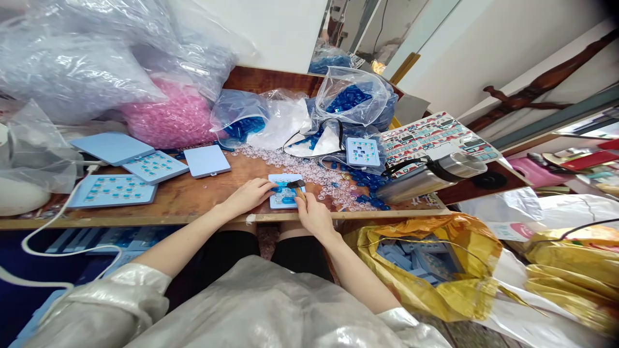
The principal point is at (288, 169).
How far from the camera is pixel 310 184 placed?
1.514ft

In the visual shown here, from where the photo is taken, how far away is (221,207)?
309 mm

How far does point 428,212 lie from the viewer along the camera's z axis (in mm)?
456

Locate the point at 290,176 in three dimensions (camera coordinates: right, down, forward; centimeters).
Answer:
(0.7, 2.6, 44.3)

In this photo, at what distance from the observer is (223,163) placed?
441 mm

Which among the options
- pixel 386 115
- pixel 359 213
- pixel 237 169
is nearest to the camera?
pixel 359 213

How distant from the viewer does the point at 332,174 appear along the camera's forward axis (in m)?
0.482

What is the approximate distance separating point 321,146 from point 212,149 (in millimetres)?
351

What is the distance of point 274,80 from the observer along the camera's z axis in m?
0.646

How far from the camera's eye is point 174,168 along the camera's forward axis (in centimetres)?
40.5

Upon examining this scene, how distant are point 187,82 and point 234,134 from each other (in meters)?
0.222

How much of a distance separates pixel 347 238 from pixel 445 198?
1.203ft

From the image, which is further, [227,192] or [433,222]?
[433,222]

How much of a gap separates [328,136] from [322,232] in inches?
15.43

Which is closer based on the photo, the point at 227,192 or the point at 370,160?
the point at 227,192

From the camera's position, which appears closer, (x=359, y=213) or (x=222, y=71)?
(x=359, y=213)

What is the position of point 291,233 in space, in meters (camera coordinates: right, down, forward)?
(0.010, 0.258, 0.471)

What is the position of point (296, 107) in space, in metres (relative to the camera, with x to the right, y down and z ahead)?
(0.033, -0.318, 0.588)

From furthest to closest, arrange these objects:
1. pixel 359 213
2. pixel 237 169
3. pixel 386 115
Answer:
pixel 386 115, pixel 237 169, pixel 359 213

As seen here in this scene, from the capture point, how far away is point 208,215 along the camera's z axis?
0.972ft

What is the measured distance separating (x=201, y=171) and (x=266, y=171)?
0.178 metres

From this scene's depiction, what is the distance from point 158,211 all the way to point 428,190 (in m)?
0.627

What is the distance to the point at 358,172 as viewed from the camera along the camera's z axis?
501 mm
